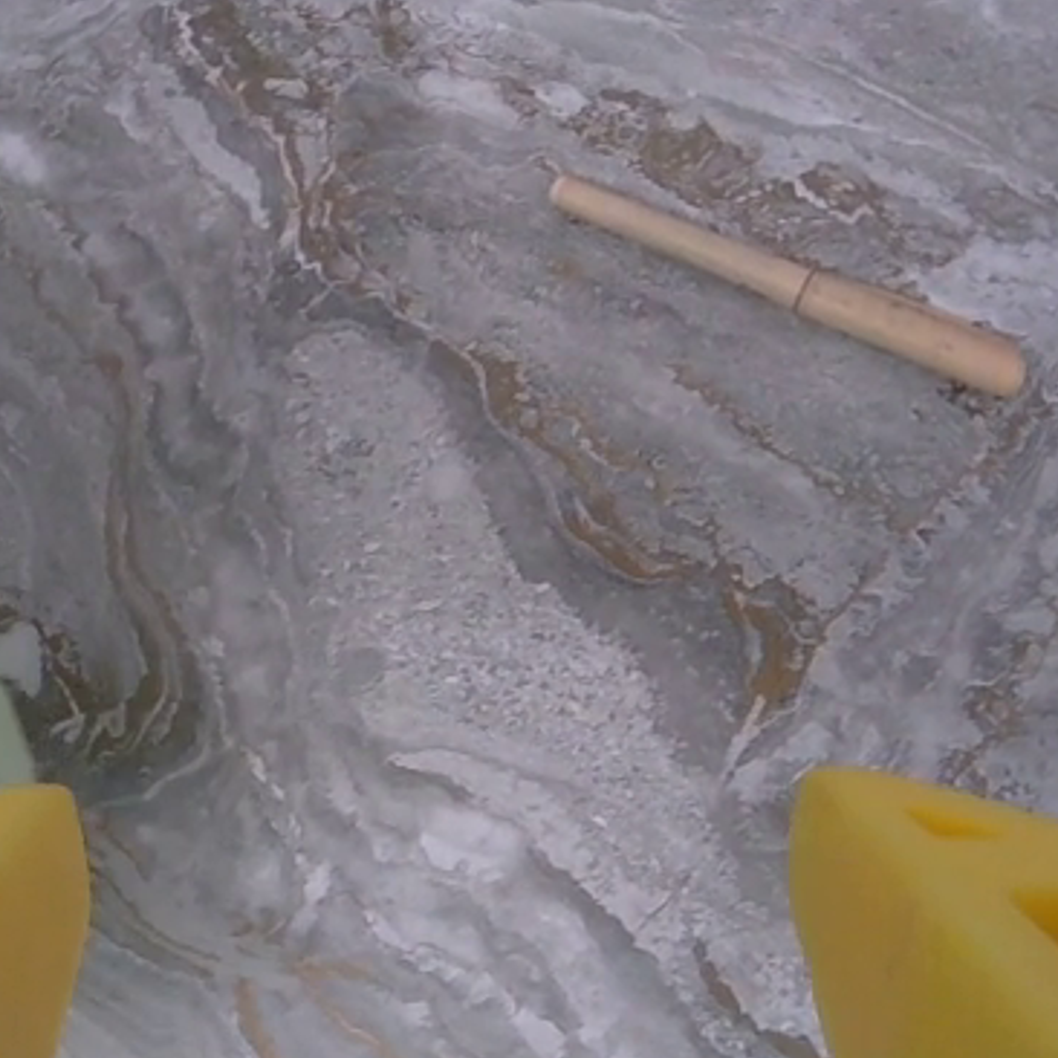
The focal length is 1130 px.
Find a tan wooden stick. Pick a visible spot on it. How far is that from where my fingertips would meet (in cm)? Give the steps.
Where the fingertips would meet: pixel (435, 830), depth: about 9.3 cm
Tan wooden stick: pixel (877, 316), depth: about 29.7 cm
Ahead = object depth - fingertip depth = 29.7 - 9.3 = 20.4 cm
Right of the fingertips: about 11.9 cm
Down from the fingertips: about -5.8 cm
Straight-line distance = sqrt(ahead^2 + right^2 + down^2) = sqrt(20.4^2 + 11.9^2 + (-5.8)^2) = 24.3 cm
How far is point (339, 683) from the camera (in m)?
0.288
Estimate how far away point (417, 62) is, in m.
0.380
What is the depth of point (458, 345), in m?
0.328
